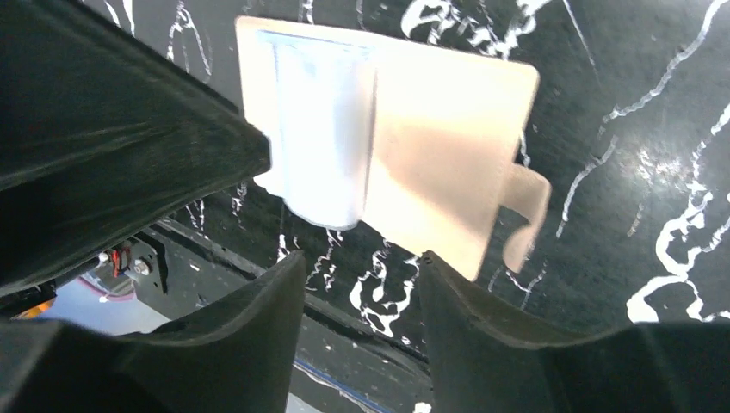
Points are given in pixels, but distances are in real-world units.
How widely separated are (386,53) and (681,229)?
153 millimetres

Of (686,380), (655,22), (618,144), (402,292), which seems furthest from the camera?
(402,292)

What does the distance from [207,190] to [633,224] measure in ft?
0.585

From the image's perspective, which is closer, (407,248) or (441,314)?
(441,314)

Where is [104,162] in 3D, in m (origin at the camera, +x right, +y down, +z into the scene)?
(-0.063, -0.012, 0.090)

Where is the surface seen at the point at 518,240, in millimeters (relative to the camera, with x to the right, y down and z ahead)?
(80, 16, 195)

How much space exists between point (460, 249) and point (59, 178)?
0.580ft

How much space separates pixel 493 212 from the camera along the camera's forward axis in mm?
192

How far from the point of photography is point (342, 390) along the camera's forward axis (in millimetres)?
333

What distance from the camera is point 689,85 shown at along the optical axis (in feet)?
0.451

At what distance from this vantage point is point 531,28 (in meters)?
0.150

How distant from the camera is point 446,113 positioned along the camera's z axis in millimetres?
178

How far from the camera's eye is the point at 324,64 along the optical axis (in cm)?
17.6

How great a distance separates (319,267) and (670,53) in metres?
0.222

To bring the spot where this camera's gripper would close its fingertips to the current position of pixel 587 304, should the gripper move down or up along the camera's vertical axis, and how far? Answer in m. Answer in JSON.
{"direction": "down", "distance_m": 0.030}

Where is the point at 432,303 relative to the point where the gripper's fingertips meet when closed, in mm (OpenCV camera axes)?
(22, 9, -36)

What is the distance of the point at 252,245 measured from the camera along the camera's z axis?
0.967ft

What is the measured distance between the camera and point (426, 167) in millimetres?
194

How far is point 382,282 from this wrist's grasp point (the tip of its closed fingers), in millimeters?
108

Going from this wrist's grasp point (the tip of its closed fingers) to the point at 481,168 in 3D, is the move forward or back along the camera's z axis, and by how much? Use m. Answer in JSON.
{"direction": "forward", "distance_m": 0.033}

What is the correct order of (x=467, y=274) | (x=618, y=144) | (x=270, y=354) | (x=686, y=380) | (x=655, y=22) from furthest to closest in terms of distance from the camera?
(x=467, y=274) → (x=618, y=144) → (x=655, y=22) → (x=270, y=354) → (x=686, y=380)

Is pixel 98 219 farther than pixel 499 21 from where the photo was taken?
No

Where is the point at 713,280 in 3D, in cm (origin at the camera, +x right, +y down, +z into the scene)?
(15.4, 3.1, 16.4)

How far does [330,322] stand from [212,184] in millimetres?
213

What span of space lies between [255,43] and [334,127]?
0.235 ft

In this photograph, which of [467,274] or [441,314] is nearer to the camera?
[441,314]

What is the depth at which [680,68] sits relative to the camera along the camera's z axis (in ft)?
0.447
